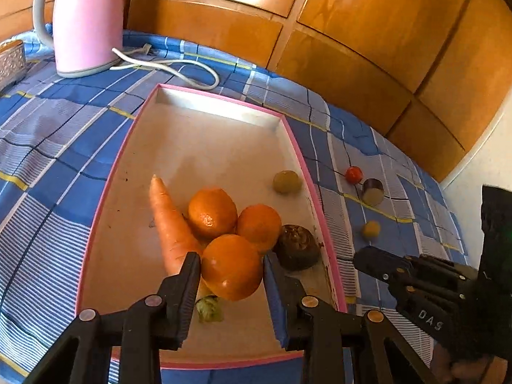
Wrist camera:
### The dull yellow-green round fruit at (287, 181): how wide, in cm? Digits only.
3.3

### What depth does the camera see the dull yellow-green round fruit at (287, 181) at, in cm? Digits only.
23.2

